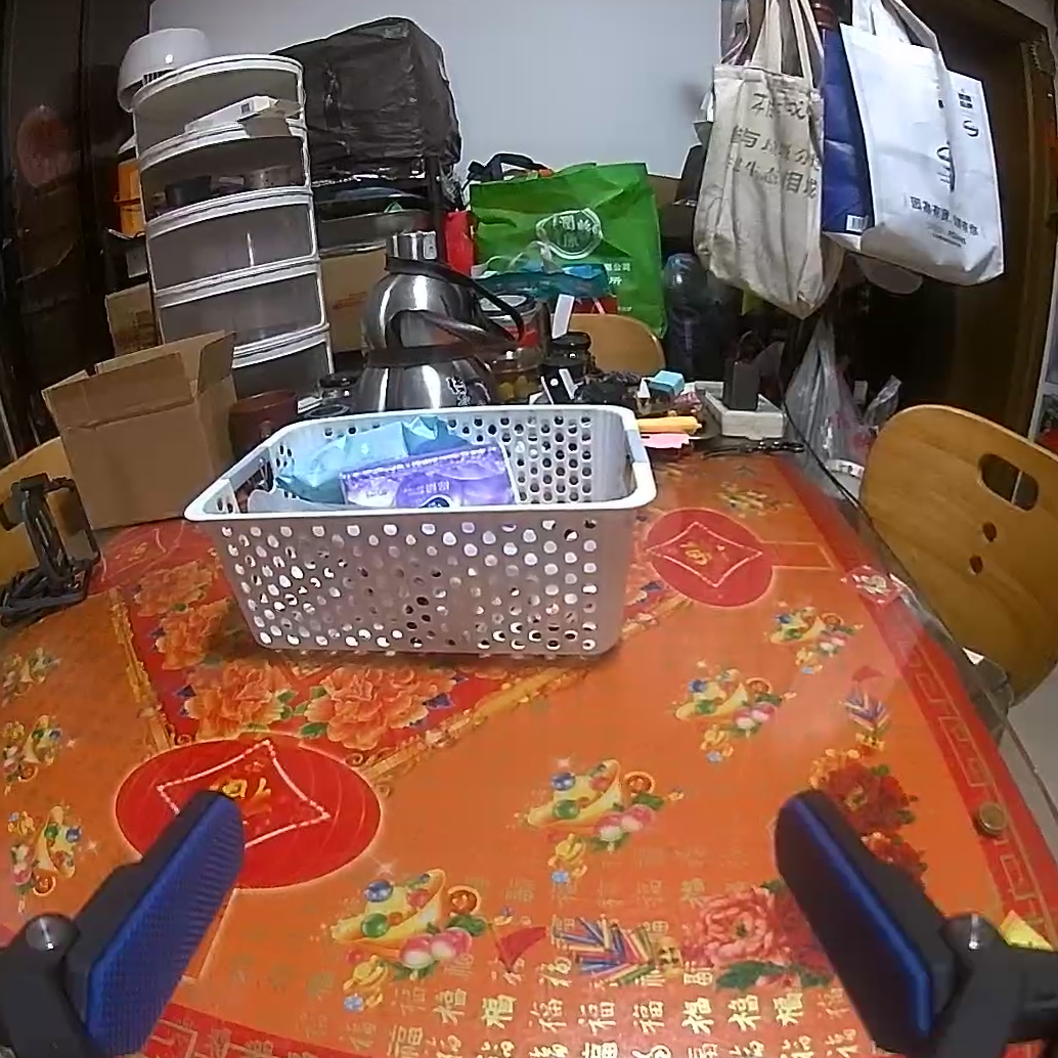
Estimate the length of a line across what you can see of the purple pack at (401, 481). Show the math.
Physical size ~ 12.1 cm
Edge pixels: (342, 486), (509, 473)
Size in the image = sqrt((509 - 342)**2 + (486 - 473)**2) = 168 px
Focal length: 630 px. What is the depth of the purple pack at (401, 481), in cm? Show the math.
Distance = focal length * physical size / size in the image = 630 * 12.1 / 168 = 45.4 cm
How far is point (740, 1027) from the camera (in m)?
0.21
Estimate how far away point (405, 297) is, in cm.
58.3
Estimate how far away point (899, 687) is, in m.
0.38
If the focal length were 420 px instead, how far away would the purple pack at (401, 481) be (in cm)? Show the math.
Distance = focal length * physical size / size in the image = 420 * 12.1 / 168 = 30.2 cm
